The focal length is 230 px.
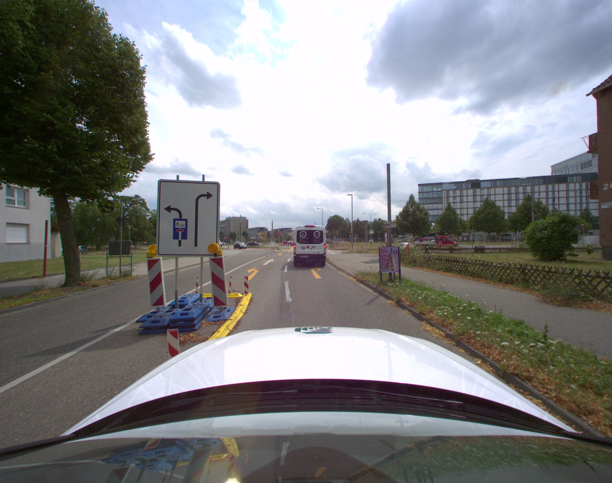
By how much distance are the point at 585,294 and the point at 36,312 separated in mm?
12544

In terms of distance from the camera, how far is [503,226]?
202ft

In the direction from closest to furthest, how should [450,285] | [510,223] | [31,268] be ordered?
[450,285]
[31,268]
[510,223]

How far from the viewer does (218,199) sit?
509 centimetres

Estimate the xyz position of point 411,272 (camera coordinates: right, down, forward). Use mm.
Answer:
(4330, 1383, 9778)

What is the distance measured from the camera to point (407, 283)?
286 inches

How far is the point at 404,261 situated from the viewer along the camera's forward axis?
511 inches

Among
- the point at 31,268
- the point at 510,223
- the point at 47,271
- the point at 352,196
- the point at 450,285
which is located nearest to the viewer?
the point at 450,285

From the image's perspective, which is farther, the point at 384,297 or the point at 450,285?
the point at 450,285

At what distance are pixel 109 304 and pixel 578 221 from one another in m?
19.9

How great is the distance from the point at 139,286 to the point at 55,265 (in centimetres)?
1118

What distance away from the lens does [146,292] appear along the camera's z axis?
7.63m

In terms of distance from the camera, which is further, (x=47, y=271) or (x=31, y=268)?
(x=31, y=268)

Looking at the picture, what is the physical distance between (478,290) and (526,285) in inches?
50.6

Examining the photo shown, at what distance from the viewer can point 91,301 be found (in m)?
6.67

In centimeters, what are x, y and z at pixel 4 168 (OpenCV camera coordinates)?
(-922, -214, 690)

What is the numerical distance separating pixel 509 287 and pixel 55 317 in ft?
37.7

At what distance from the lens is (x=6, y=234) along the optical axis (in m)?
16.6

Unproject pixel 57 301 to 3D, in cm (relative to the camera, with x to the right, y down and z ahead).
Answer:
(-740, 178, 671)

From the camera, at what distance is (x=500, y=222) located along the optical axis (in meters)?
60.7

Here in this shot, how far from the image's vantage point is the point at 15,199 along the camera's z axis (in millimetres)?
17321

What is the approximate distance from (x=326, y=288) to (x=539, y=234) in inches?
488

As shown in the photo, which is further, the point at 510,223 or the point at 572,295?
the point at 510,223
